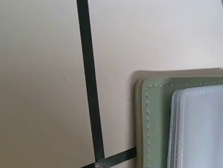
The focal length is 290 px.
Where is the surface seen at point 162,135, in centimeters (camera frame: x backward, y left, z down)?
(-11.0, -2.0, 2.0)

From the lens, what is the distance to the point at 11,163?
3.19 inches

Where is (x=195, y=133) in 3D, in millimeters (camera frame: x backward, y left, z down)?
(-115, -34, 20)

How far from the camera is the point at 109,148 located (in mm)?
101

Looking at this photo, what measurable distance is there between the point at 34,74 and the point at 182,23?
6.6cm

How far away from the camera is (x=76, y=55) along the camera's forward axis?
0.092 metres

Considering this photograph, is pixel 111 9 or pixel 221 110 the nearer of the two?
pixel 111 9

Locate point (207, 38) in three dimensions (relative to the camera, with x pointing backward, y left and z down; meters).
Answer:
(-0.131, -0.043, -0.021)

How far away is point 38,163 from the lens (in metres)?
0.085

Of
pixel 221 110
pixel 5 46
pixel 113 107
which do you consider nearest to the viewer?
pixel 5 46

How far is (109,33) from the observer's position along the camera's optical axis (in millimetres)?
99

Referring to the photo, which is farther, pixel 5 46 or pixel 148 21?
pixel 148 21

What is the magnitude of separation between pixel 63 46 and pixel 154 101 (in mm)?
42

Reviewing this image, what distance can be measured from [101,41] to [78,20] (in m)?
0.010

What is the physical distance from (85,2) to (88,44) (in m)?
0.012

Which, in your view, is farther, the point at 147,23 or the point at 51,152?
the point at 147,23

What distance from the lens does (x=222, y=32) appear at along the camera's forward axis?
13.8cm

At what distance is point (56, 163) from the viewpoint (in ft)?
0.291

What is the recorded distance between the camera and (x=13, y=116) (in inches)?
3.19

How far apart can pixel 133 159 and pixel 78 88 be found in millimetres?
36

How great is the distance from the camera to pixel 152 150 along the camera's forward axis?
105mm

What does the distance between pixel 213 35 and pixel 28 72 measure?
0.289 feet

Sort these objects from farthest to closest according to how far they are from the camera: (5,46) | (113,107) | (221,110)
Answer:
1. (221,110)
2. (113,107)
3. (5,46)
